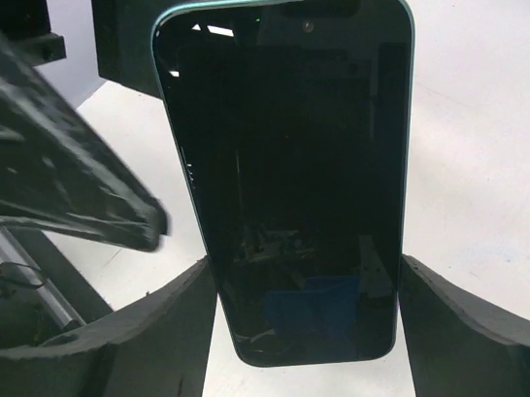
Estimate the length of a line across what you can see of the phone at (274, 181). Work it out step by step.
Real span ≈ 7.0 cm
Opposite edges: (190, 189), (406, 170)
Span in pixels = sqrt((406 - 190)^2 + (189 - 170)^2) = 217 px
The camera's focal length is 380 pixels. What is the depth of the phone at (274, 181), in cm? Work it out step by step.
Depth = focal length * real span / span in pixels = 380 * 7.0 / 217 = 12.3 cm
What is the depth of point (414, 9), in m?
0.534
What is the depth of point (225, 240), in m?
0.132
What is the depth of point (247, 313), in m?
0.148
